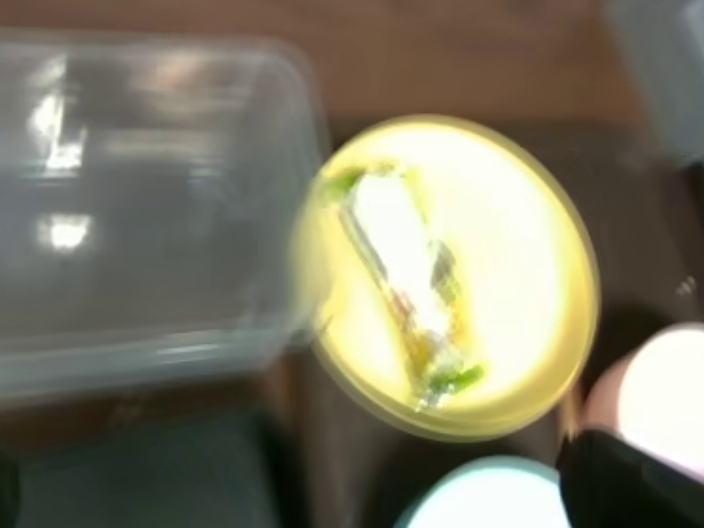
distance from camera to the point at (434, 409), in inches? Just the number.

13.7

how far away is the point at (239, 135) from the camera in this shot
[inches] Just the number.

12.3

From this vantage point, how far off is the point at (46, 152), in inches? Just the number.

12.4

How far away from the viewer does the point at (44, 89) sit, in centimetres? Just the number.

27.1

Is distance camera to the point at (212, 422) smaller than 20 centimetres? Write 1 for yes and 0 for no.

0

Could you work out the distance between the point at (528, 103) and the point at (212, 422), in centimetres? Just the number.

31.1

